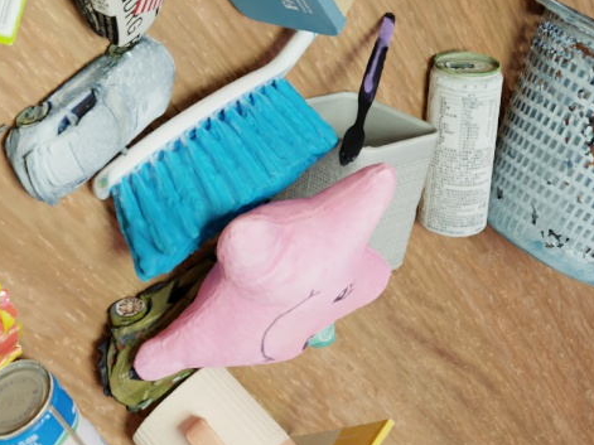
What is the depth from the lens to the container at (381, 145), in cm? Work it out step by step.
Edge pixels: (434, 127), (389, 266)
Actual span across the view ≈ 10.5 cm
Apparent span = √((434 - 389)² + (266 - 127)²) = 146 px
Focal length ≈ 1160 px
Depth = focal length × actual span / apparent span = 1160 × 10.5 / 146 = 83.4 cm
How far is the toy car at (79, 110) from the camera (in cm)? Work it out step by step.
Edge pixels: (15, 175), (173, 60)
Actual span across the view ≈ 11.5 cm
Apparent span = √((173 - 15)² + (175 - 60)²) = 195 px
Depth = focal length × actual span / apparent span = 1160 × 11.5 / 195 = 68.4 cm
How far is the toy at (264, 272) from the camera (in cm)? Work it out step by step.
Edge pixels: (133, 359), (390, 266)
Actual span across the view ≈ 17.2 cm
Apparent span = √((390 - 133)² + (359 - 266)²) = 273 px
Depth = focal length × actual span / apparent span = 1160 × 17.2 / 273 = 73.1 cm
